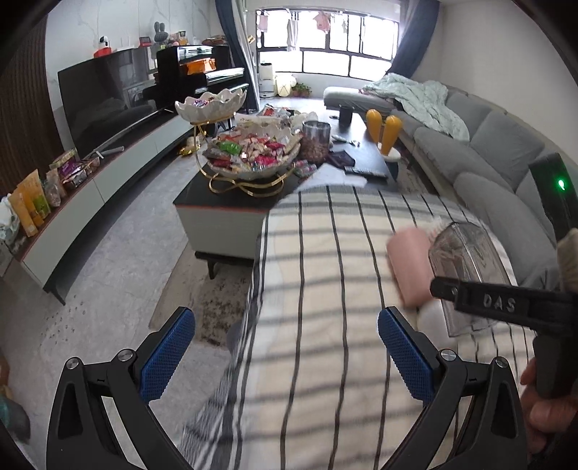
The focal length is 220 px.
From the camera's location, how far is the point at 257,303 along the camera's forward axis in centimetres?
30.3

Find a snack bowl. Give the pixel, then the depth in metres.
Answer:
[253, 152], 0.600 metres

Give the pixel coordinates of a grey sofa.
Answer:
(506, 145)

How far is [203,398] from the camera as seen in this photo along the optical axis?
0.57 meters

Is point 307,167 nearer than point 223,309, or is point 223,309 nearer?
point 307,167

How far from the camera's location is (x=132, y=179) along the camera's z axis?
1243 mm

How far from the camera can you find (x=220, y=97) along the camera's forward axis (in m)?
0.54

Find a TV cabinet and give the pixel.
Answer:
[90, 195]

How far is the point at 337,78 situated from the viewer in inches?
135.83

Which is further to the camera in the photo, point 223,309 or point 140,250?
point 140,250

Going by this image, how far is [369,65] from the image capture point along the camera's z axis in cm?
310.2

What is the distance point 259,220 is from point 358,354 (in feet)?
1.44

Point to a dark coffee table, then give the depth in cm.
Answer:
(224, 203), 59.3 cm

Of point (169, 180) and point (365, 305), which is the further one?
point (169, 180)

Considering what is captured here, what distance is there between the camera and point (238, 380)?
218 mm

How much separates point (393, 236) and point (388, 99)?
240.5 cm

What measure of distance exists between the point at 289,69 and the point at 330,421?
16.144ft

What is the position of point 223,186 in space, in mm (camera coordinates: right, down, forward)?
(-193, -179, 640)

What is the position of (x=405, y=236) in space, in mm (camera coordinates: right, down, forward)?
(176, -13, 297)

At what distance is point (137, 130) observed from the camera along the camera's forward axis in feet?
4.46

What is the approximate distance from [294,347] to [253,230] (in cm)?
42.5

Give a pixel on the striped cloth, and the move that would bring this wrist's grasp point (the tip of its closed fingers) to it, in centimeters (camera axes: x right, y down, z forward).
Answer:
(325, 289), offset (5.6, 2.8, 18.0)
